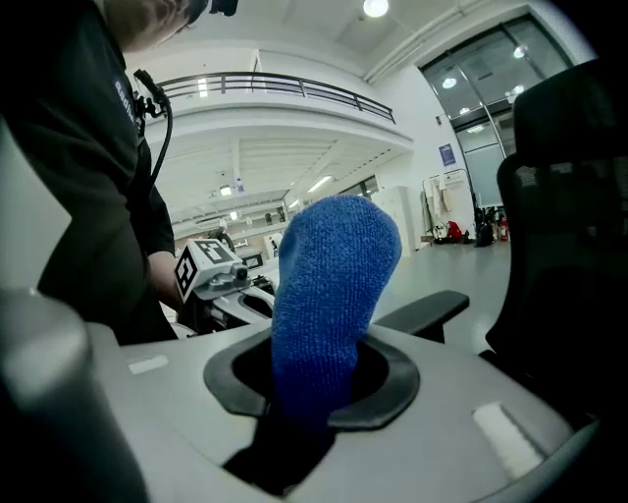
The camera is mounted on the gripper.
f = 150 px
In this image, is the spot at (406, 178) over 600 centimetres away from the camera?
No
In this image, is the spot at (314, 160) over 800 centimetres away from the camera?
No
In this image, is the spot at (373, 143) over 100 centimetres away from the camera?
Yes
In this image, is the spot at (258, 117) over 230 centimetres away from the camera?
No
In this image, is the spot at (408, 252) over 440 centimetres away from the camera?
No
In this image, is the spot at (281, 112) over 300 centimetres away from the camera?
No
